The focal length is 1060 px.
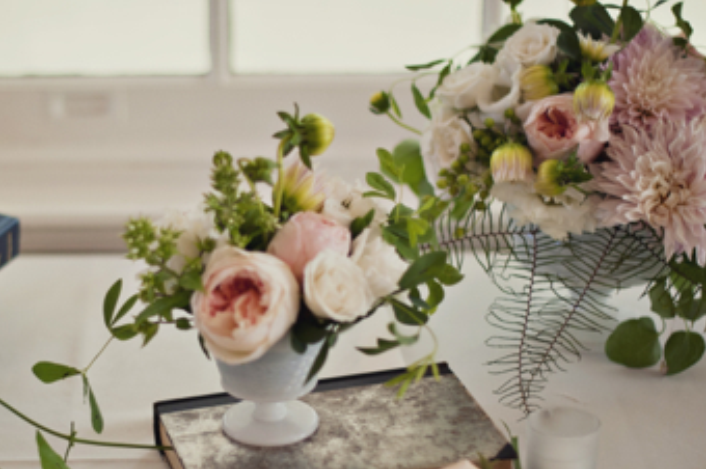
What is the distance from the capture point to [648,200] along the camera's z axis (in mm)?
902

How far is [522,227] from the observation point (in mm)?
1029

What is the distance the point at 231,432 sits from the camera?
84 cm

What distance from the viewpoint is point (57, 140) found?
5.04 feet

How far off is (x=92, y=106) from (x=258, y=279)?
928 mm

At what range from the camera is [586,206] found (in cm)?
94

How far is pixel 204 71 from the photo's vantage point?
62.1 inches

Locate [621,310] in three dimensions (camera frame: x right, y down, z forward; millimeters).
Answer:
(295, 85, 1210)

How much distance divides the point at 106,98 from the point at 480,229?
69cm

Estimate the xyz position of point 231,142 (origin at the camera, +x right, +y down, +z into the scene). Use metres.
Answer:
(-0.18, -0.14, 1.58)

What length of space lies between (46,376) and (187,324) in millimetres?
154

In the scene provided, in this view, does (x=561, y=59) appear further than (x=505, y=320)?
No

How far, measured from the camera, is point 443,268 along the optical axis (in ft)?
2.53

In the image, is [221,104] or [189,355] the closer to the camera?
[189,355]

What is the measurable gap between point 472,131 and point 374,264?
0.27 meters

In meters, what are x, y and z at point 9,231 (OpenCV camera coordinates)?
(-0.38, 0.00, 1.13)

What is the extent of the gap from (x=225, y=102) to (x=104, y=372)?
615 mm

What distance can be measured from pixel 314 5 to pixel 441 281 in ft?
2.91

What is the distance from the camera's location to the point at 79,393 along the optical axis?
3.30 feet

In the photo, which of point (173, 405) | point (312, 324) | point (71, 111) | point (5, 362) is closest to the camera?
point (312, 324)

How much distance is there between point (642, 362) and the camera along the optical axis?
42.5 inches

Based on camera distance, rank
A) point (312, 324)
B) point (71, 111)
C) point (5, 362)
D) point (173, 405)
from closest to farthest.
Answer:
point (312, 324) → point (173, 405) → point (5, 362) → point (71, 111)

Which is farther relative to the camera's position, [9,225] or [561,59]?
[9,225]
